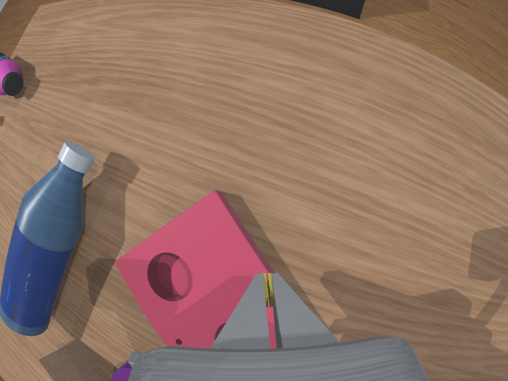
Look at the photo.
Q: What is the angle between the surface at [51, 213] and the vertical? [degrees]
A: 40°
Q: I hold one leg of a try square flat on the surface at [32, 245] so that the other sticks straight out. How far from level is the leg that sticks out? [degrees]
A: 57°
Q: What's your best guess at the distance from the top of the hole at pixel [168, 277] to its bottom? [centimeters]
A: 1.5cm
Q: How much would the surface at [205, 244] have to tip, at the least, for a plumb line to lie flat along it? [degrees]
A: 90°
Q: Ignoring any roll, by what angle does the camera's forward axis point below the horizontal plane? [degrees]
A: 81°
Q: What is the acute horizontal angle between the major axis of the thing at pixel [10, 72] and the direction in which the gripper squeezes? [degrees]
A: 31°
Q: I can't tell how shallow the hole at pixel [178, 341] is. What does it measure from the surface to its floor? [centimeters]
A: 0.5cm
